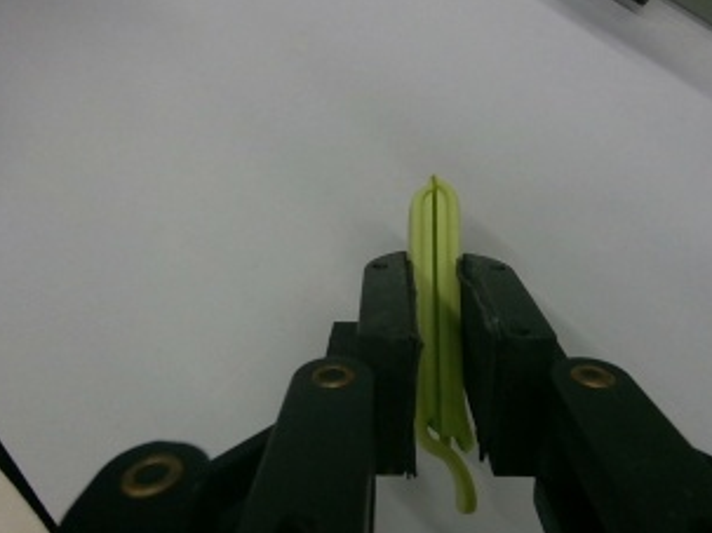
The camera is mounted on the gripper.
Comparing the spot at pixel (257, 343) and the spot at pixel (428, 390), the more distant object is the spot at pixel (257, 343).
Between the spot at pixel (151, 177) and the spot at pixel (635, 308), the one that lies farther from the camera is the spot at pixel (151, 177).
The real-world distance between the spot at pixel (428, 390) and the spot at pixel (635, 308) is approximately 2.6 inches.
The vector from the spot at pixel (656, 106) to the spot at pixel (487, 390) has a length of 4.4 inches.
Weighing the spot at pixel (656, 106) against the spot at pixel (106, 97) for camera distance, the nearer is the spot at pixel (656, 106).
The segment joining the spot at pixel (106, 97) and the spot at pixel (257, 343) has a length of 3.7 inches.
